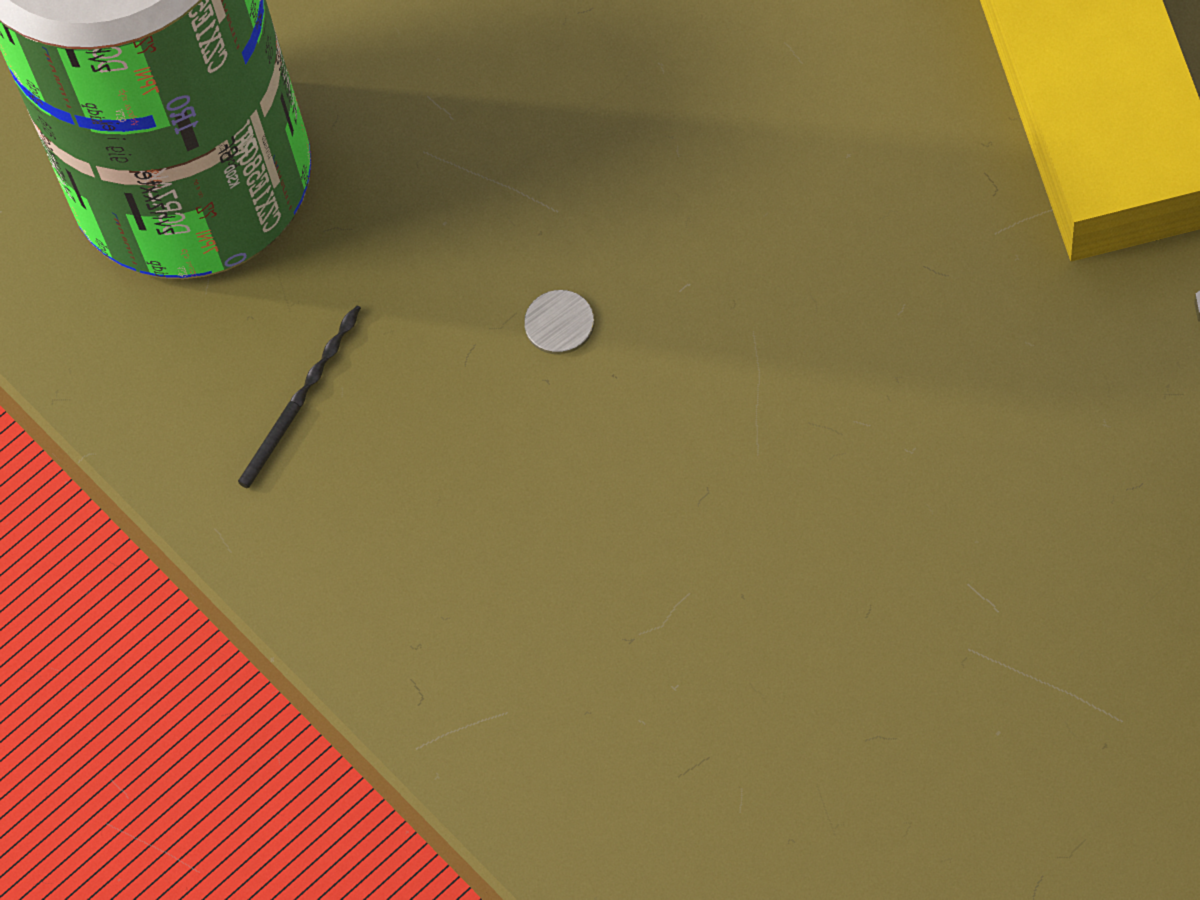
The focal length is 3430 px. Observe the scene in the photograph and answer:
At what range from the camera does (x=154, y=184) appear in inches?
33.93

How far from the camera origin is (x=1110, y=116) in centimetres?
88.6

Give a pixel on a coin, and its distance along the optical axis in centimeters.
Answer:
(559, 322), 89.4 centimeters

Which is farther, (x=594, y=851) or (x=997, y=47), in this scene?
(x=997, y=47)

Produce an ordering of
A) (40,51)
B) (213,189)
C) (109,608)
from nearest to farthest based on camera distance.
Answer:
(40,51) < (213,189) < (109,608)

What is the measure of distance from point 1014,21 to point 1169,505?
137 millimetres

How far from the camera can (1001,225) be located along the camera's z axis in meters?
0.898

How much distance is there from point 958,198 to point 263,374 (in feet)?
0.618

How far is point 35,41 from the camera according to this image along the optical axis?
0.808 metres

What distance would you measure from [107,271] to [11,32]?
4.54 inches

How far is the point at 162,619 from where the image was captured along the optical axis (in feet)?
6.204

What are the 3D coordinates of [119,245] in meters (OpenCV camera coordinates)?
(-0.126, -0.054, 0.897)

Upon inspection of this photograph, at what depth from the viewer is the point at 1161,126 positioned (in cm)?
88.3

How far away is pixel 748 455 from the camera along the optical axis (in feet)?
2.871

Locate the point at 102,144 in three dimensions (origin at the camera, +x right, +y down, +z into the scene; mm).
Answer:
(-123, -75, 846)

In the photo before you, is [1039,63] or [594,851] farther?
[1039,63]

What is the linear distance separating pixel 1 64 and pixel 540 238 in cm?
16.2

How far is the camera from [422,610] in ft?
2.834
